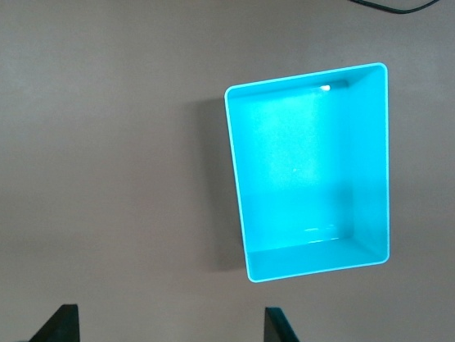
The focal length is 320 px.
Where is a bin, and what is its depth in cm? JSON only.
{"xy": [299, 180], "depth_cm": 59.6}
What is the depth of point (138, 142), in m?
0.584
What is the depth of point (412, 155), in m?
0.591
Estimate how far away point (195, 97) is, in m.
0.566
